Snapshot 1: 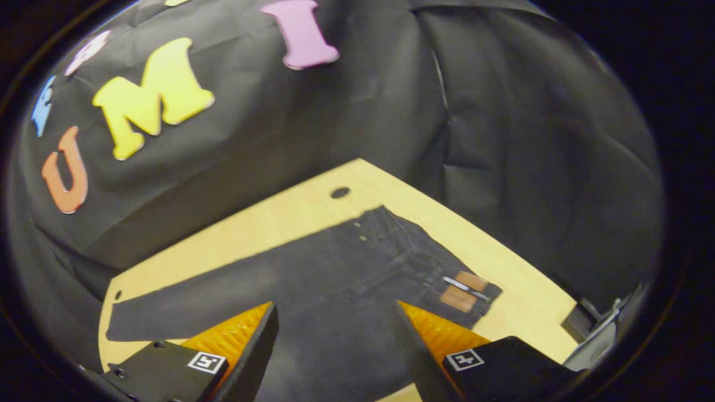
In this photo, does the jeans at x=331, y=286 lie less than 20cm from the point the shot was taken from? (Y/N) N
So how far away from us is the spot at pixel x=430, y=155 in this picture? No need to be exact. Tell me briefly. The spot at pixel x=430, y=155 is at a depth of 88cm.
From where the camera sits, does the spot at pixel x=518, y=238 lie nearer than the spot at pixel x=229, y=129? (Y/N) N
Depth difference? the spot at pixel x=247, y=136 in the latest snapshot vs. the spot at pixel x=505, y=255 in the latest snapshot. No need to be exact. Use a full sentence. The range offset of the spot at pixel x=247, y=136 in the latest snapshot beyond the spot at pixel x=505, y=255 in the latest snapshot is 25cm.
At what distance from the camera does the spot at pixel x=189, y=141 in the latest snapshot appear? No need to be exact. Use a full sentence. The range from the camera to the spot at pixel x=189, y=141 in the latest snapshot is 47cm.
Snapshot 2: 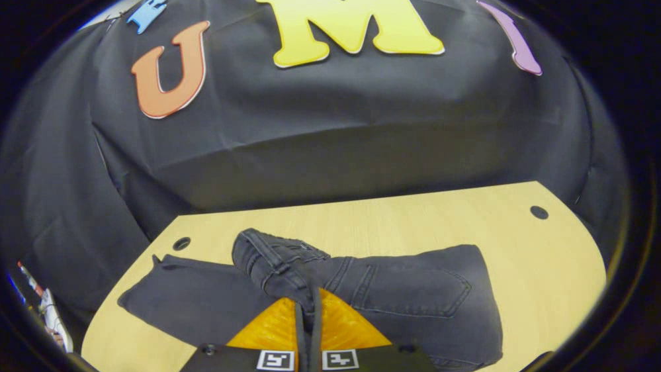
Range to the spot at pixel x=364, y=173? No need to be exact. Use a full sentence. Relative to the camera, the spot at pixel x=364, y=173 sits at a depth of 54cm.
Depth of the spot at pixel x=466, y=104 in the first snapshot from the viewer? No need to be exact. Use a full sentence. From the lens, the spot at pixel x=466, y=104 in the first snapshot is about 71cm away.
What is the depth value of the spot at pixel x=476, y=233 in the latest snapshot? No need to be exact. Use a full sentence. The distance from the camera to the spot at pixel x=476, y=233 in the latest snapshot is 34cm.
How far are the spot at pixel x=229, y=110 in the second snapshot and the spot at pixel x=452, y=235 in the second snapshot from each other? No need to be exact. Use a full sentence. The distance of the spot at pixel x=229, y=110 in the second snapshot from the spot at pixel x=452, y=235 in the second snapshot is about 60cm.
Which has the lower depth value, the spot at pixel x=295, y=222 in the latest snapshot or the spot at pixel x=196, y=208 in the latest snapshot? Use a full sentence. Between the spot at pixel x=295, y=222 in the latest snapshot and the spot at pixel x=196, y=208 in the latest snapshot, the one closer to the camera is the spot at pixel x=295, y=222 in the latest snapshot.
